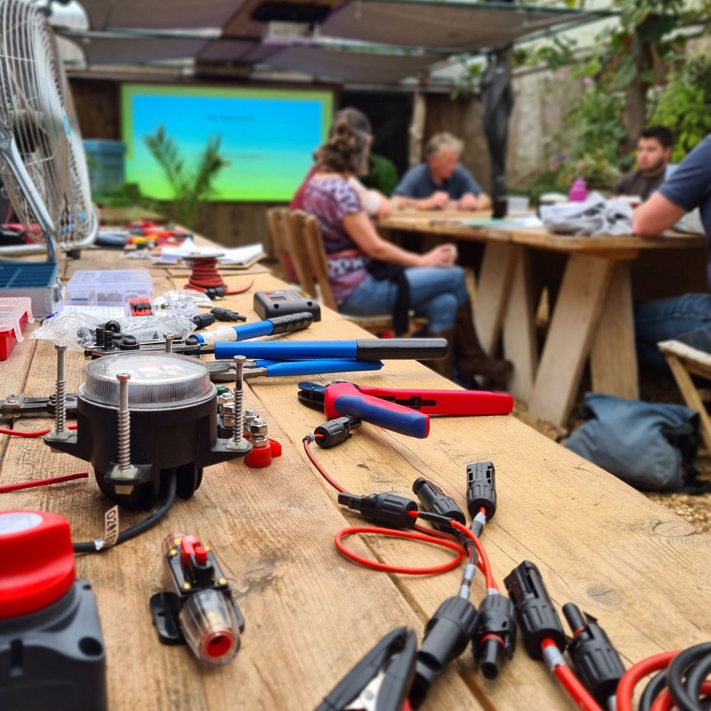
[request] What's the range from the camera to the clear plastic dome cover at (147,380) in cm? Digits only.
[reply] 74.6
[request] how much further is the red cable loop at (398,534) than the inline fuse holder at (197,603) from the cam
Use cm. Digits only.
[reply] 11.5
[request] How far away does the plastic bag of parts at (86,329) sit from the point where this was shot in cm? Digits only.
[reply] 110.4
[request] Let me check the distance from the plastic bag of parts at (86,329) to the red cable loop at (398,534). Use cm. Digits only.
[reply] 47.0
